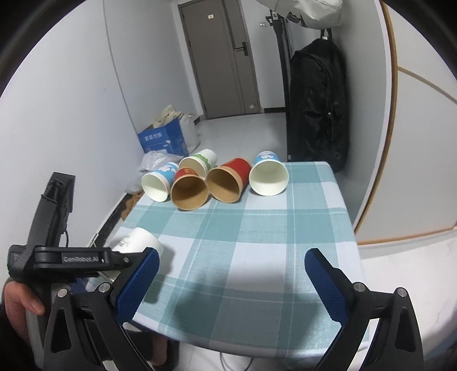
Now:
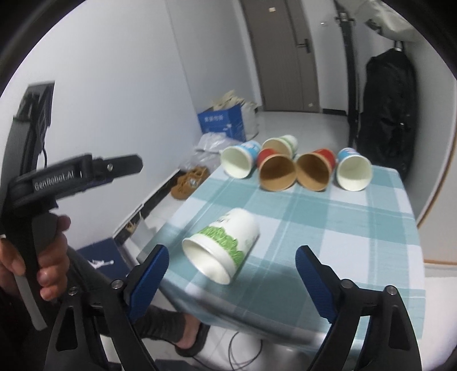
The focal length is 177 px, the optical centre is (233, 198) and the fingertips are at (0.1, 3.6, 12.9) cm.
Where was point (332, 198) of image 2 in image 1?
[247, 208]
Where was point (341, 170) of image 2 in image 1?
[256, 177]
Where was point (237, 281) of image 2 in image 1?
[159, 300]
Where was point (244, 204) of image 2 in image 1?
[163, 228]
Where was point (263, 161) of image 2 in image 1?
[173, 184]
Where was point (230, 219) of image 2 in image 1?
[129, 242]
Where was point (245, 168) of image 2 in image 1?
[165, 191]
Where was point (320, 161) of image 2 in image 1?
[228, 173]
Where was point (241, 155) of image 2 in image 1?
[158, 179]
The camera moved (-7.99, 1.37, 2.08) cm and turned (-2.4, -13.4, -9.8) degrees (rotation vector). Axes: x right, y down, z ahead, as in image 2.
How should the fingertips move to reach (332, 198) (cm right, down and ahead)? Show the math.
In image 1: (247, 208)
Lens distortion: too large to triangulate
Estimated depth ≈ 27.7 cm
Right of the camera ≈ 17.4 cm
Down from the camera ≈ 0.1 cm
From the fingertips = (right, down, depth) - fingertips = (17.4, 0.1, 27.7) - (0.1, 3.6, 12.9) = (17.3, -3.5, 14.8) cm
Is that point where the fingertips would close? no
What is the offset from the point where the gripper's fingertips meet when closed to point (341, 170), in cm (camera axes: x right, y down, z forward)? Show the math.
In image 1: (256, 177)
Lens distortion: too large to triangulate
Estimated depth ≈ 27.5 cm
Right of the camera ≈ 19.4 cm
Down from the camera ≈ -5.0 cm
From the fingertips = (right, down, depth) - fingertips = (19.4, -5.0, 27.5) - (0.1, 3.6, 12.9) = (19.3, -8.6, 14.6) cm
Is that point where the fingertips would close? no
